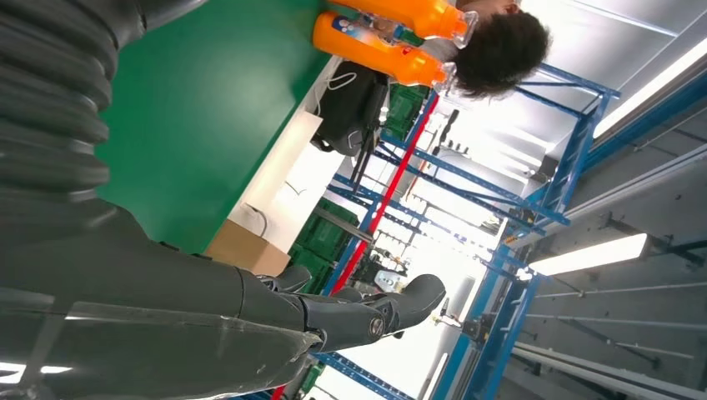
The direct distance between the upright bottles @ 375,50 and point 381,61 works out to 2.1 cm.
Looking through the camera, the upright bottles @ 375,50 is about 63.6 cm away.
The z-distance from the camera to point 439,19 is 58.9 cm.
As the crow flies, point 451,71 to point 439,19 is 9.1 cm.
